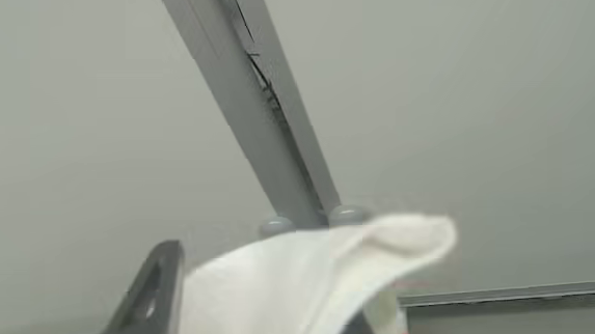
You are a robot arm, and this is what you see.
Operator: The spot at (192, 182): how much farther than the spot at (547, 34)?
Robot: Approximately 11.6cm.
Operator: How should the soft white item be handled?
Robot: Grip it firmly by a bunched part so it doesn't slip, and keep its loose edge from catching on anything.
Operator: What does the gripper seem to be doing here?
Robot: It seems to be holding or moving a piece of white cloth near a pale surface, perhaps to wipe it.
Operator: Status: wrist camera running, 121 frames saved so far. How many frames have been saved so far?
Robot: 121 frames
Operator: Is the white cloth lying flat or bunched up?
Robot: It is bunched up, with one edge curling over.
